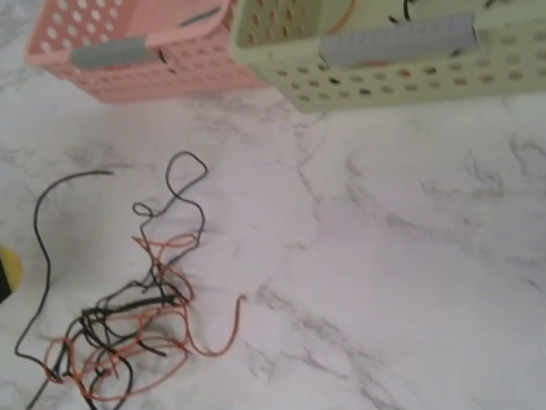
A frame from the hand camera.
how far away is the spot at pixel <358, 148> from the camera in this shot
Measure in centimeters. roughly 34.3 cm
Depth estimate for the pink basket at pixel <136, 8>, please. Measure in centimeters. roughly 53.2 cm
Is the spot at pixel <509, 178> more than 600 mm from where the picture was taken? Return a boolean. false
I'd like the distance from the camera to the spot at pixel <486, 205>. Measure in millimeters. roughly 286 mm
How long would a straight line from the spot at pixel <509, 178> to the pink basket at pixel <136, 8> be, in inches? roughly 16.0 in
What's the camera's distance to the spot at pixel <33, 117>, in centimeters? roughly 56.5 cm
